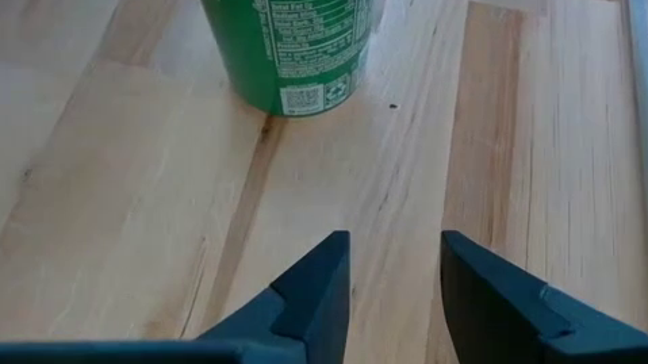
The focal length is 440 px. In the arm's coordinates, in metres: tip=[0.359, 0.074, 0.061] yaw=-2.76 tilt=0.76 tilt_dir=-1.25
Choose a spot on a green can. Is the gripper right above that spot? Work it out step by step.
Green can: pixel (285, 13)
Where the gripper would land: (373, 291)
Error right in the image ≈ -0.033 m
Error up in the image ≈ 0.071 m
Image right, in the arm's axes = (cos(yaw), sin(yaw)) = (cos(-2.76), sin(-2.76)) = (-0.928, -0.372)
Image up, in the arm's axes = (-sin(yaw), cos(yaw)) = (0.372, -0.928)
Move = error right × image right + error up × image up = -0.033 × (-0.928, -0.372) + 0.071 × (0.372, -0.928) = (0.057, -0.054) m
Target = tip + move = (0.359, 0.074) + (0.057, -0.054) = (0.416, 0.020) m
Length of the move = √(0.057² + (-0.054)²) = 0.079 m
Lined up (within 0.02 m)? 0.079 ≥ 0.02, so no
